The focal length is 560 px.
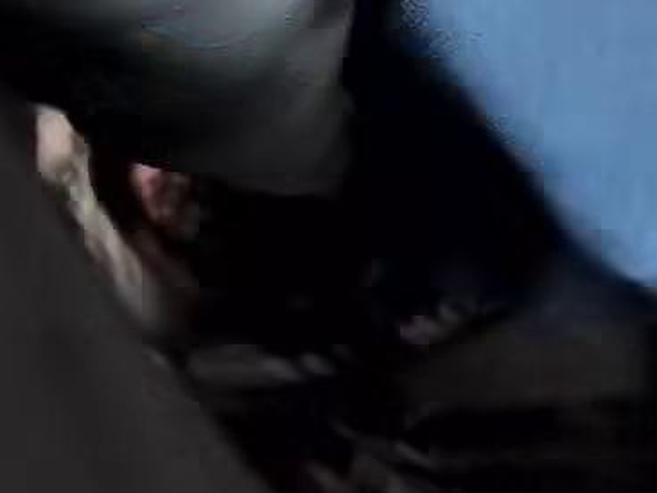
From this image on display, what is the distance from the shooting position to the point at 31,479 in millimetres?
76

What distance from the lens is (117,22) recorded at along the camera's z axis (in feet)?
0.320

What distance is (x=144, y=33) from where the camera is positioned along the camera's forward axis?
0.331ft

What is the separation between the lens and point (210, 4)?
3.94 inches

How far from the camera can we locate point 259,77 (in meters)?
0.118

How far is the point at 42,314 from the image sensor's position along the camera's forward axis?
86mm

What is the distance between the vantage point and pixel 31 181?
94 mm

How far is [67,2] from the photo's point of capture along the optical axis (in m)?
0.092
